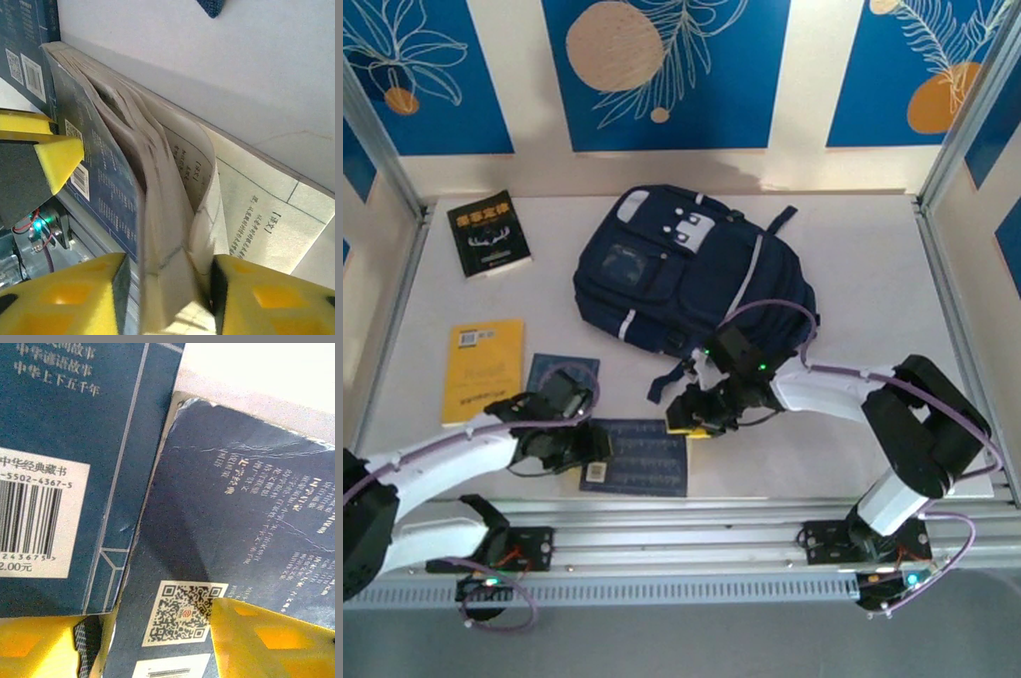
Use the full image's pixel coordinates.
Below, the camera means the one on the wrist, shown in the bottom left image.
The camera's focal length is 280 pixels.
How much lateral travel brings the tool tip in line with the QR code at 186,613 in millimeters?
right 11
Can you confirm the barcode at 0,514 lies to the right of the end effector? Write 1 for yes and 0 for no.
0
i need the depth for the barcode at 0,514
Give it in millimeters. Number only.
57
